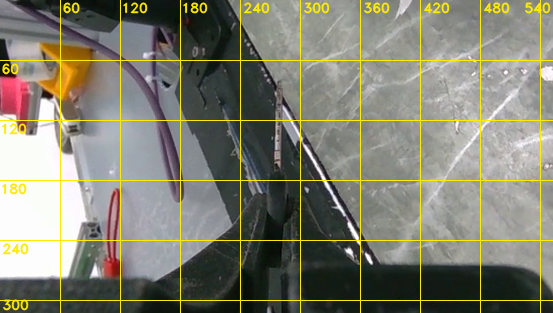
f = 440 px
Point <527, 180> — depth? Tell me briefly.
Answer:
The picture puts point <527, 180> at a depth of 18.1cm.
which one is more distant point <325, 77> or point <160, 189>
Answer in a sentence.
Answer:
As for point <325, 77> and point <160, 189>, the farther away is point <160, 189>.
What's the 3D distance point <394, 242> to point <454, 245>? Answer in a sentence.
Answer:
The direct distance between point <394, 242> and point <454, 245> works out to 3.8cm.
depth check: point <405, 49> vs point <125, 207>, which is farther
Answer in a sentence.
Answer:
Looking at point <405, 49> and point <125, 207>, the one further back is point <125, 207>.
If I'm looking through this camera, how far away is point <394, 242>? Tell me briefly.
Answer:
Point <394, 242> appears at a camera distance of 24.2cm.
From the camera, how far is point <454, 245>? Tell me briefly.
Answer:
In this image, the depth of point <454, 245> is roughly 21.1cm.
